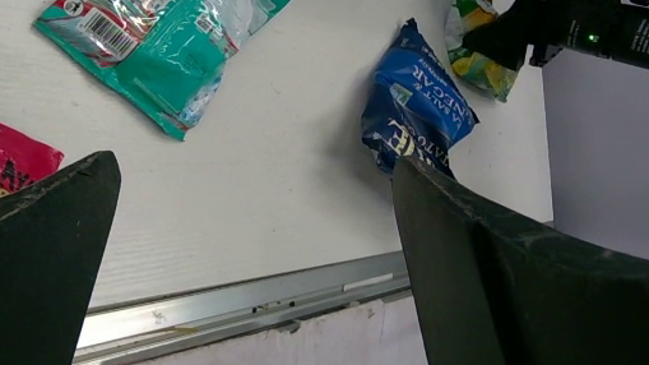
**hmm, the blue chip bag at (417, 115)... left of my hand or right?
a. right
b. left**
a

